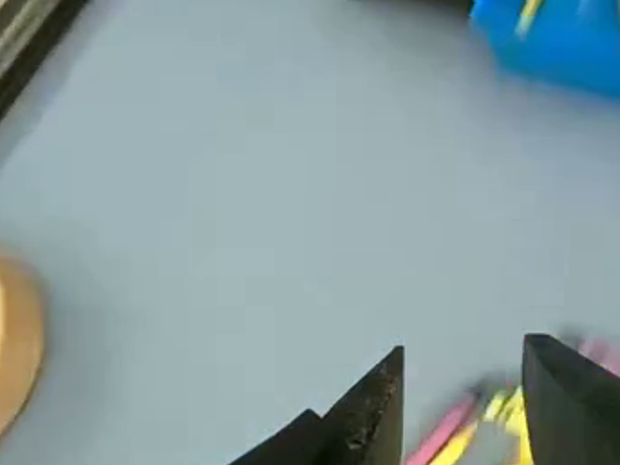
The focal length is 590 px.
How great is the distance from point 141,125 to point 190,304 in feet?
0.41

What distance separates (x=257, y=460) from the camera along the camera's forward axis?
2.49 inches

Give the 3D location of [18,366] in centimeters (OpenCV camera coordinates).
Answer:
(-15.6, 7.3, 34.0)

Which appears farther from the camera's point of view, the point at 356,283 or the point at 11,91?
the point at 11,91

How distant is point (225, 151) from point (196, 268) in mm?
74

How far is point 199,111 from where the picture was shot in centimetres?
38.3

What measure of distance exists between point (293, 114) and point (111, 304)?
0.503ft

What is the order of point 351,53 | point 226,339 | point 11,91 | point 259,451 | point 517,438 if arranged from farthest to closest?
point 11,91, point 351,53, point 226,339, point 517,438, point 259,451

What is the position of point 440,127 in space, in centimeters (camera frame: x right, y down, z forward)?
(7.5, -6.0, 33.3)

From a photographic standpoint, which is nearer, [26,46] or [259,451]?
[259,451]

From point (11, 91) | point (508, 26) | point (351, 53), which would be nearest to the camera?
point (508, 26)

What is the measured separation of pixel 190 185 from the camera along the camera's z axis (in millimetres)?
365

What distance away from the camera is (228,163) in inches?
14.32

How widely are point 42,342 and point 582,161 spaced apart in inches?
12.61

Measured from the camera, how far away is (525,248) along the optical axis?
295mm

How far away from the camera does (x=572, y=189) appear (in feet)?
0.98

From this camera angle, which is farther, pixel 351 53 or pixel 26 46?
pixel 26 46

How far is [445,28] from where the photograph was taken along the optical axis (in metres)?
0.35

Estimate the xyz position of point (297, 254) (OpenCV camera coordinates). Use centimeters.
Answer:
(-0.6, 1.2, 33.1)

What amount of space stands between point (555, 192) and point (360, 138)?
11.6 centimetres

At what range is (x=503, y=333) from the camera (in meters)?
0.28

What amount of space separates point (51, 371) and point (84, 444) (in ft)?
0.15

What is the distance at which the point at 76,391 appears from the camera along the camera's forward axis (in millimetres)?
339
